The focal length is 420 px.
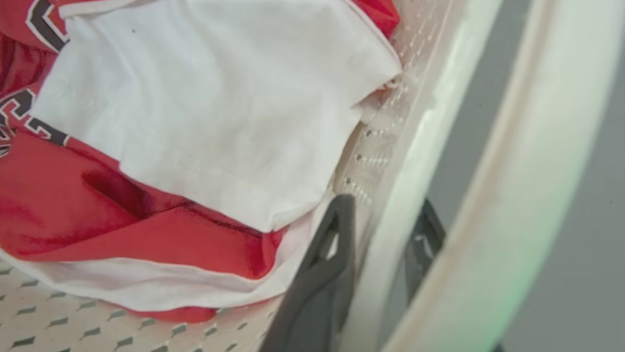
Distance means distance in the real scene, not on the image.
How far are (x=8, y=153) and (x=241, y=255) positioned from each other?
0.117 metres

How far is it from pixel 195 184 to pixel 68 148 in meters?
0.059

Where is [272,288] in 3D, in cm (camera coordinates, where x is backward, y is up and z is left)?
(-19.5, -5.2, 1.8)

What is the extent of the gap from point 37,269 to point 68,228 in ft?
0.080

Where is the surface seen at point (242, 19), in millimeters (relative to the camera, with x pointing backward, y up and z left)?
(-203, 74, 32)

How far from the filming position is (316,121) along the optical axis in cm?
21.0

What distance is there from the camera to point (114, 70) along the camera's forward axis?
20.0cm

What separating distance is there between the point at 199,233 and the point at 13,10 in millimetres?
151

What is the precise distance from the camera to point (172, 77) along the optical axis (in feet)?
0.657

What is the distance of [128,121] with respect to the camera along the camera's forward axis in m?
0.197

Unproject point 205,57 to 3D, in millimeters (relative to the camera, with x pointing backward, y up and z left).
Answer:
(-202, 55, 48)

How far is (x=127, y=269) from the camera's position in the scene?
7.84 inches

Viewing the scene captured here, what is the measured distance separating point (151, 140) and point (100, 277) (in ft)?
0.218

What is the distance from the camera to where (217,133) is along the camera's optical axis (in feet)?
0.645

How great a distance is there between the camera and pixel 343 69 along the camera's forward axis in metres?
0.210

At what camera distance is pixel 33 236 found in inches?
8.00

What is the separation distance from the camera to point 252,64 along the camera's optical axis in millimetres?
204
